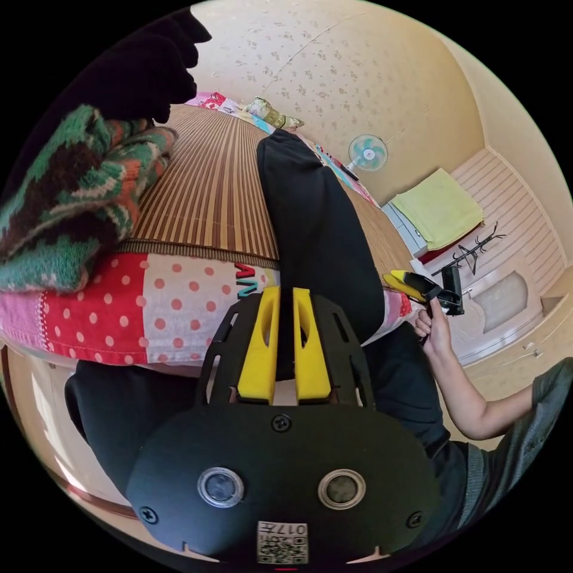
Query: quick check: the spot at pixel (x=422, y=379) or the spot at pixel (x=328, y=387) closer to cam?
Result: the spot at pixel (x=328, y=387)
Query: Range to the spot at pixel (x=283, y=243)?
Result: 21.4 cm
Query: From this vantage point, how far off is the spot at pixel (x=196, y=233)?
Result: 15.1 cm
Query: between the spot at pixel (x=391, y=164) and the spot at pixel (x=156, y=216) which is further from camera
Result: the spot at pixel (x=391, y=164)
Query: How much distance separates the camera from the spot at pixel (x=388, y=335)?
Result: 48.6 cm
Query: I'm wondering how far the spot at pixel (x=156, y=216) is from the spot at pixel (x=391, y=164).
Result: 223.5 cm
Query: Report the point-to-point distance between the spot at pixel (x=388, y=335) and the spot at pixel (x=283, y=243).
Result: 47.5 cm
